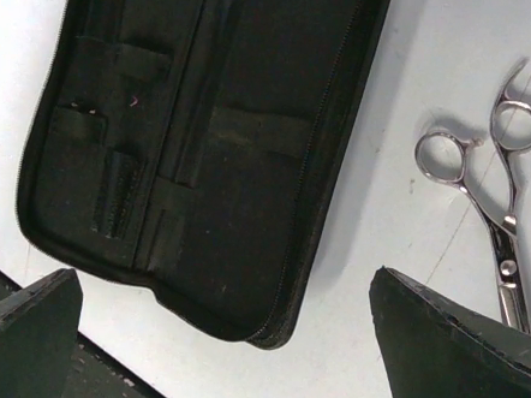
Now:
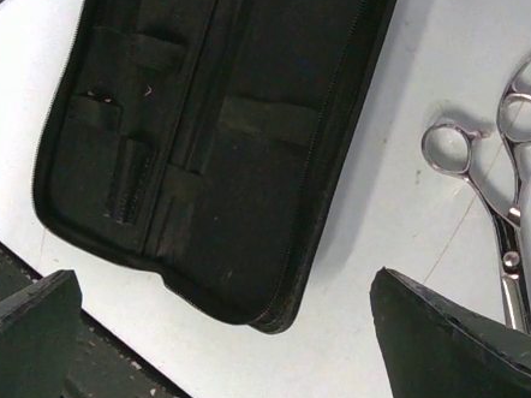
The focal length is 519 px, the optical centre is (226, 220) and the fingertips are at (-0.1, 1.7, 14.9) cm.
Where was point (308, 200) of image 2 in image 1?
[302, 212]
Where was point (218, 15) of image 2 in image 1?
[203, 23]
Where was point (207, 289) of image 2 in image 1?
[201, 304]
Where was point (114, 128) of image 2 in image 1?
[99, 139]
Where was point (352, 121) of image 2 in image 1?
[346, 131]
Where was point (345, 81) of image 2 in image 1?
[338, 90]
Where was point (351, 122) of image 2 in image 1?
[345, 131]
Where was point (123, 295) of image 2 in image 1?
[113, 311]
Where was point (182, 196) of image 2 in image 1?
[172, 209]
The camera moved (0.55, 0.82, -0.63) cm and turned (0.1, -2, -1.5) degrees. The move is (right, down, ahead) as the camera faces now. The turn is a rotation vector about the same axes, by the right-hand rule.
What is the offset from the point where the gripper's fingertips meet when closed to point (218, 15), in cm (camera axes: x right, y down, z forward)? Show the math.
Same point in image 1: (203, 23)
Lens distortion: small
With the camera's turn undone = (203, 23) rotated by (-0.1, 2, 1.5) degrees = (226, 24)
Parallax in y = 24 − 15 = 9 px, too small to triangulate
Depth ≈ 31.6 cm
Right of the camera = (x − centre x) × depth ÷ focal length = (218 − 226) × 31.6 ÷ 519 = -0.5 cm
Down from the camera = (y − centre y) × depth ÷ focal length = (15 − 220) × 31.6 ÷ 519 = -12.5 cm
Offset = (right, down, depth) − fingertips = (-0.5, -12.5, 31.6) − (-0.1, 1.7, 14.9) = (-0.4, -14.2, 16.7) cm
Is that point where the fingertips would close? no
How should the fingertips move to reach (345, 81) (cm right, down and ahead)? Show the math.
Same point in image 1: (338, 90)
Lens distortion: small
With the camera's turn undone = (338, 90) rotated by (-0.1, 2, 1.5) degrees = (360, 93)
Parallax in x = 360 − 345 = 15 px
Pixels from centre = 360 − 226 = 134 px
Depth = (focal length × move right − pixels from centre × move ahead) ÷ parallax = (519 × 0.55 − 134 × (-0.63)) ÷ 15 = (285.45 − (-84.42)) ÷ 15 = 369.87 ÷ 15 = 24.7 cm
Right of the camera = (x − centre x) × depth ÷ focal length = (345 − 226) × 24.7 ÷ 519 = 5.7 cm
Down from the camera = (y − centre y) × depth ÷ focal length = (81 − 220) × 24.7 ÷ 519 = -6.6 cm
Offset = (right, down, depth) − fingertips = (5.7, -6.6, 24.7) − (-0.1, 1.7, 14.9) = (5.8, -8.3, 9.8) cm
Is that point where the fingertips would close? no
